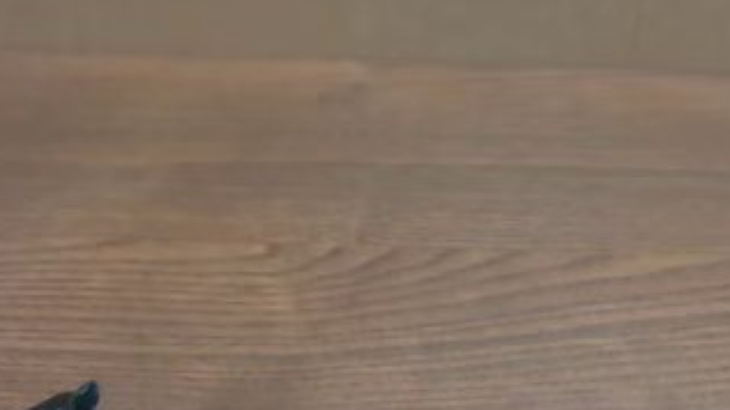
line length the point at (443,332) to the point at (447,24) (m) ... 0.32
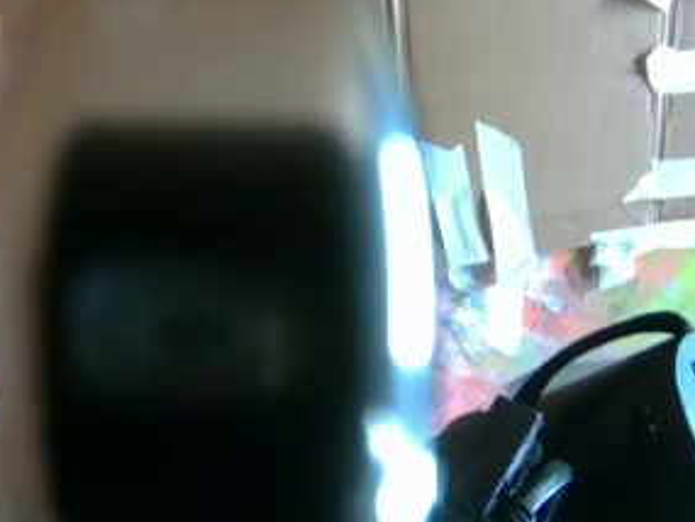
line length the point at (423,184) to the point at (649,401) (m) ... 0.81
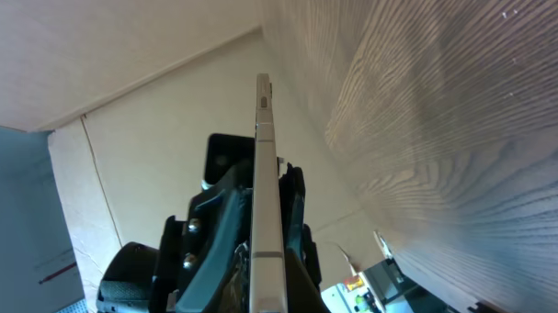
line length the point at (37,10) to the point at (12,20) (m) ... 0.05
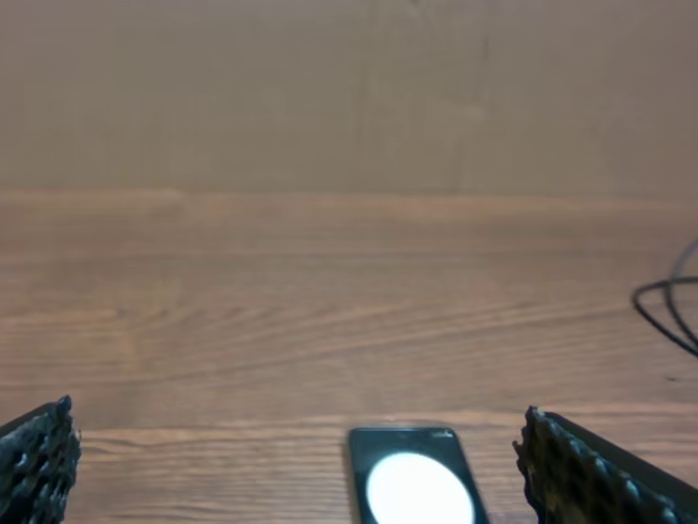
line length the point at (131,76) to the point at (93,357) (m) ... 0.34
